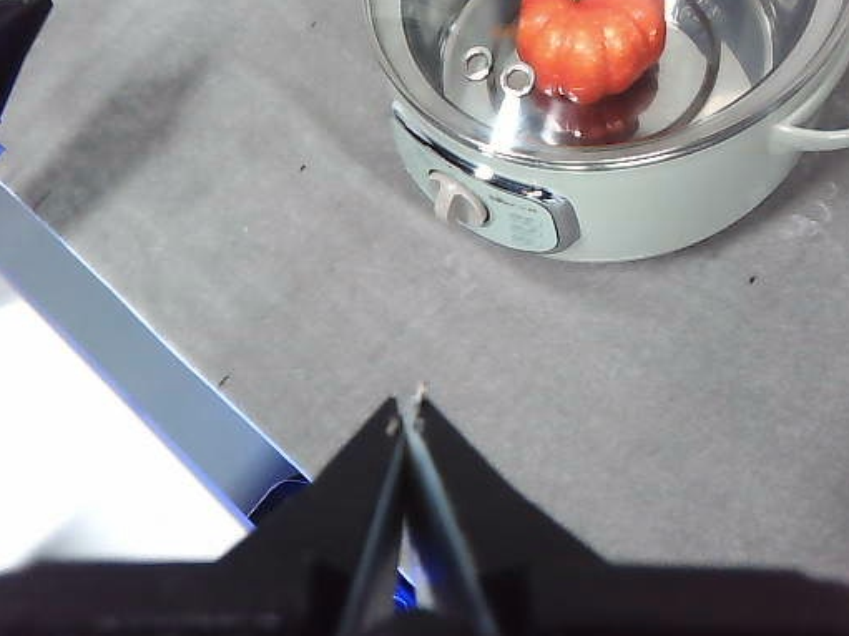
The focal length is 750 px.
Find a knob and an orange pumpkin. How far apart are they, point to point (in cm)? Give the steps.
Knob: at (457, 203), depth ≈ 39.3 cm
Orange pumpkin: at (590, 34), depth ≈ 39.2 cm
Difference across the image ≈ 11.2 cm
Depth difference = 39.3 - 39.2 = 0.1 cm
Distance = √(difference across the image² + depth difference²) = √(11.2² + 0.1²) = 11.2 cm
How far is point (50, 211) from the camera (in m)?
0.568
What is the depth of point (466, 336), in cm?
46.1
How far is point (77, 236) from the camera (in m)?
0.555
